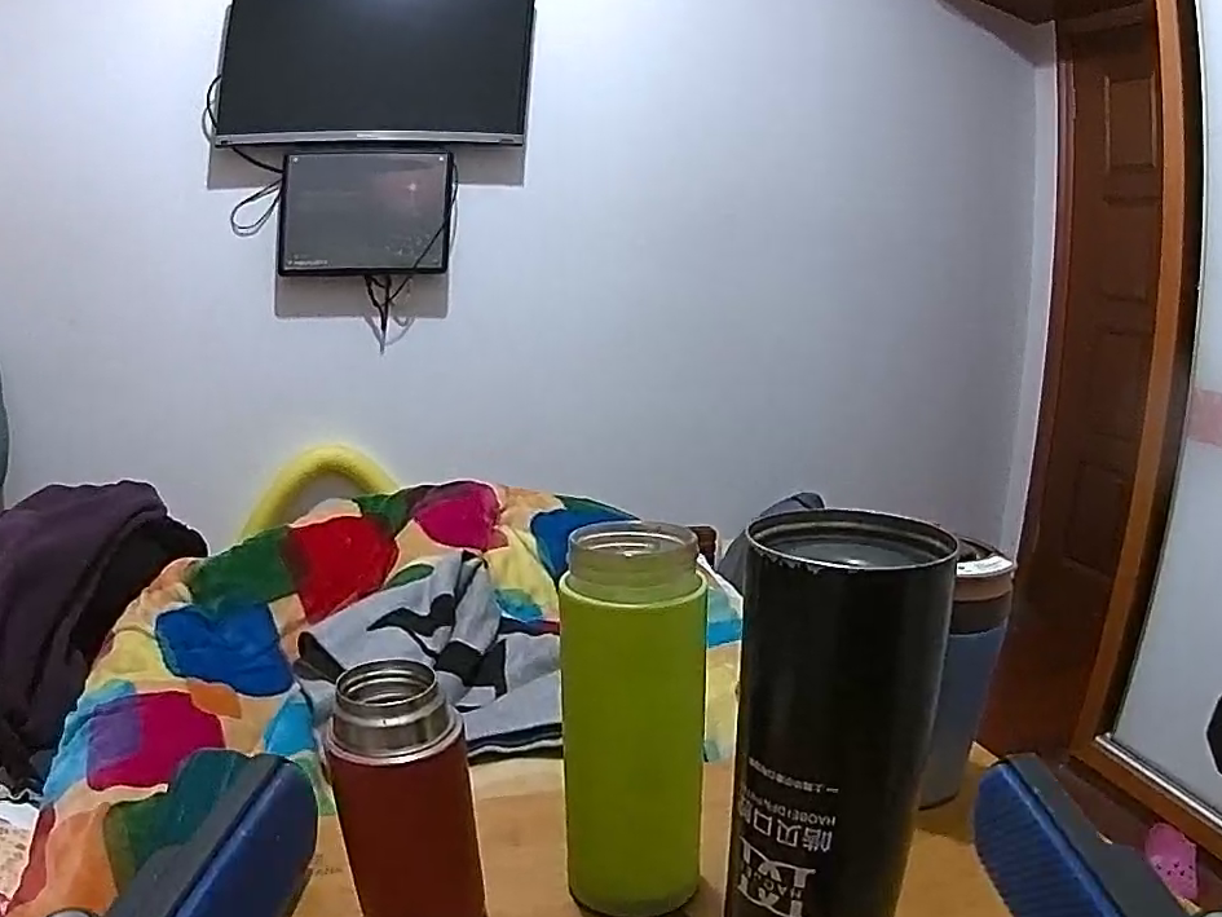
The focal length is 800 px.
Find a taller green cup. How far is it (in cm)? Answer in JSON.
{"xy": [635, 583], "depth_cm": 30.9}
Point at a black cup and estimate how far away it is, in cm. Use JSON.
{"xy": [851, 595], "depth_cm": 20.1}
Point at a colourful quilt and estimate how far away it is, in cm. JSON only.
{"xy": [197, 666], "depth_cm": 75.6}
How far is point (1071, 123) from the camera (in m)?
2.117
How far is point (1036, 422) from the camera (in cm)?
248.6
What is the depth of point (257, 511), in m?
1.797
